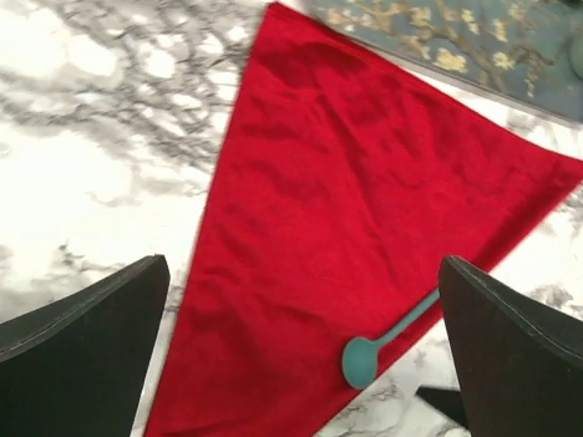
Find which of the point at <56, 260> and the point at <293, 84> lies farther from the camera.
the point at <293, 84>

distance the point at <288, 397> and the point at <293, 84>
[metres]
roughly 0.256 meters

Is the point at <259, 411> nearer than 0.2 meters to the camera or not? Write 1 for yes and 0 for no.
0

What's the range from the camera to the point at <420, 69> (metres)?
roughly 0.472 meters

please estimate depth for the point at <244, 184>
[metres]
roughly 0.385 meters

which of the point at <394, 120> and the point at <288, 397> does the camera see from farther away
the point at <394, 120>

